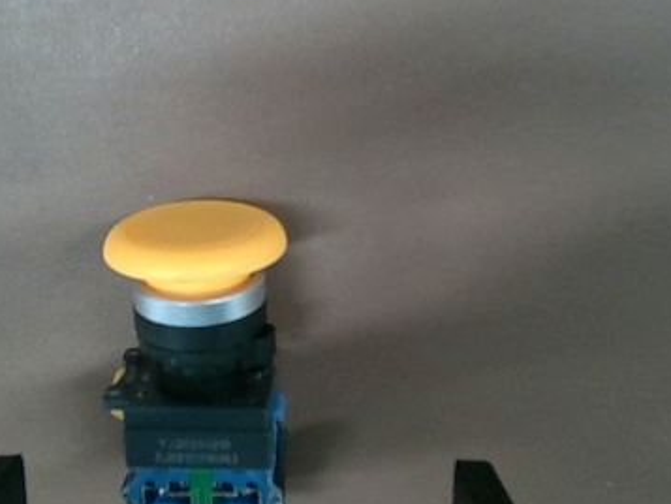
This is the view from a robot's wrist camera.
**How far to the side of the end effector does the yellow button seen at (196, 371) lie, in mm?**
Left 11 mm

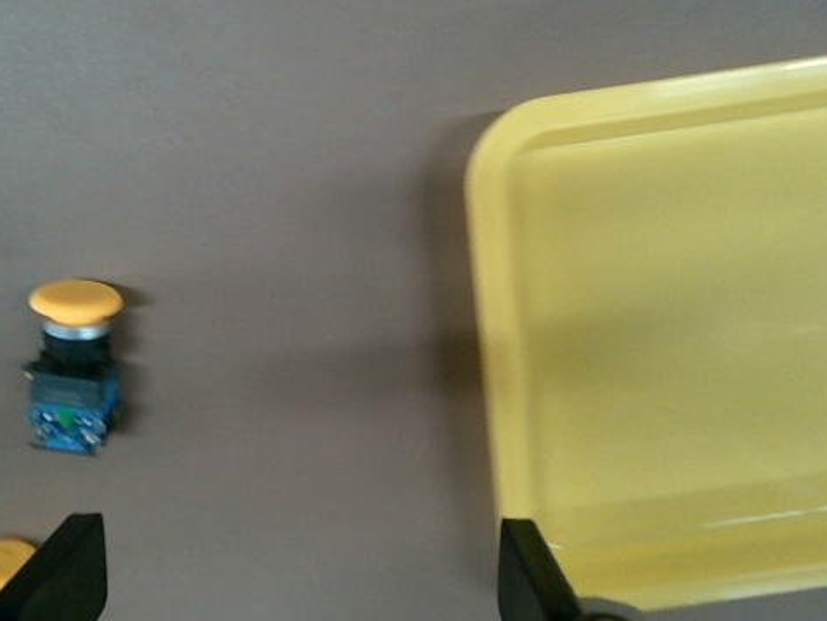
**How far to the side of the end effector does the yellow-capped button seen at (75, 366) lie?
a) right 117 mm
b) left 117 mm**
b) left 117 mm

